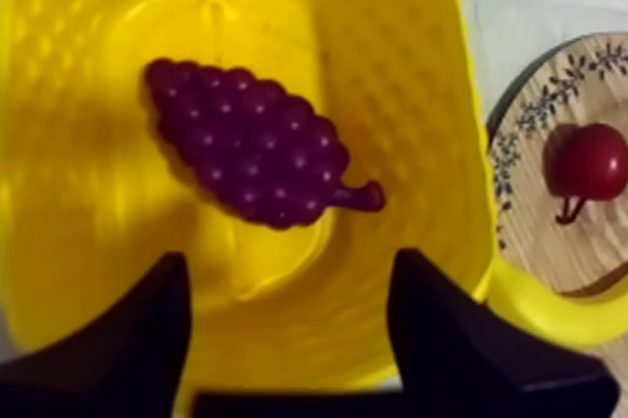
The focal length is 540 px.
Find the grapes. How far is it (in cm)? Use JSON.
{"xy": [255, 162], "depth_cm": 25.1}
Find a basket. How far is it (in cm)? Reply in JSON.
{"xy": [49, 65], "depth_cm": 23.1}
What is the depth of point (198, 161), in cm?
25.5
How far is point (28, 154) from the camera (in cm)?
19.9
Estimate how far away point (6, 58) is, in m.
0.185
